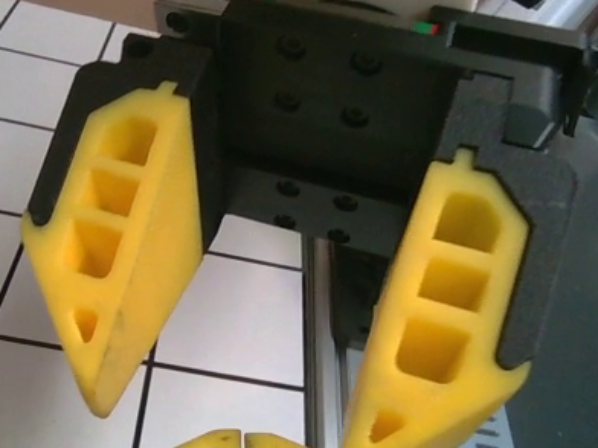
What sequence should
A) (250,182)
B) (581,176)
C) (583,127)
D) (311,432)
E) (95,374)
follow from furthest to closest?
(583,127)
(581,176)
(311,432)
(250,182)
(95,374)

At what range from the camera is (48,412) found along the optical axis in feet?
1.048

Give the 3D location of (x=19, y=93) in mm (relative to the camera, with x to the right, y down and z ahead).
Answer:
(-240, -112, 497)

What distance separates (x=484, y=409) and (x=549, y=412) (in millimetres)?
368

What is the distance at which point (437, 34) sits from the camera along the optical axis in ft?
0.434

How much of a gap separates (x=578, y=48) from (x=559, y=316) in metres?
0.409

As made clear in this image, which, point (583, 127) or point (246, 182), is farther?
point (583, 127)

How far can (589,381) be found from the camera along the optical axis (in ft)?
1.506

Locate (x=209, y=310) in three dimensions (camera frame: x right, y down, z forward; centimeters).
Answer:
(-6.0, 5.8, 40.1)

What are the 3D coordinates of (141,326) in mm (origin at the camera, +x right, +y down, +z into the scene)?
(-33, 22, 124)

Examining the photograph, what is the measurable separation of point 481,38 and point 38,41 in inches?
20.68

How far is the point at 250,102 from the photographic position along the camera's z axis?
0.148 m

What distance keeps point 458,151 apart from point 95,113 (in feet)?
0.237

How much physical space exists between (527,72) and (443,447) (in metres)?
0.074

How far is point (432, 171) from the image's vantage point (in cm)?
11.6

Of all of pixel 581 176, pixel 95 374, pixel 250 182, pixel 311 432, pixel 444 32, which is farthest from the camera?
pixel 581 176

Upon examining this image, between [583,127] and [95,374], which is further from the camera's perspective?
[583,127]

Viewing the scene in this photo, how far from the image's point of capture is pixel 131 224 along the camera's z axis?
0.373 feet

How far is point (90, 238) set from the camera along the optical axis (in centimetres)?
11.7

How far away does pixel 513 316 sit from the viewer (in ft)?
0.349

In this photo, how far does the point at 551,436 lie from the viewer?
16.33 inches

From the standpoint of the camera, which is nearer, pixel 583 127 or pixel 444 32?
pixel 444 32
